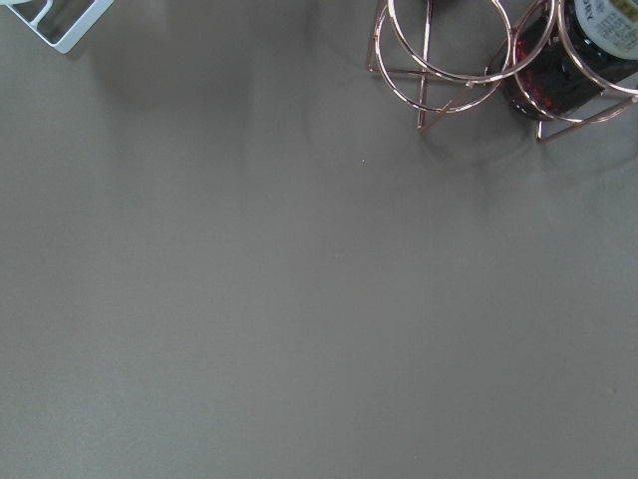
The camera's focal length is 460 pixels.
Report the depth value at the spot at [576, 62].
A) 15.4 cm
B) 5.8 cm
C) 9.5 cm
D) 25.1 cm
D
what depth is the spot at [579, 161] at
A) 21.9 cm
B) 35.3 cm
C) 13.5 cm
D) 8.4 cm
B
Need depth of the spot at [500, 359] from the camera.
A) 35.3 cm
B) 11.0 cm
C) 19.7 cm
A
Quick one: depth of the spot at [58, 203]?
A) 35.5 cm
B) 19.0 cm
A
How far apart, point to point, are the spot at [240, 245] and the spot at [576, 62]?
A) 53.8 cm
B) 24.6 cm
B
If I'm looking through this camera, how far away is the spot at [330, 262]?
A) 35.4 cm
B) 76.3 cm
A
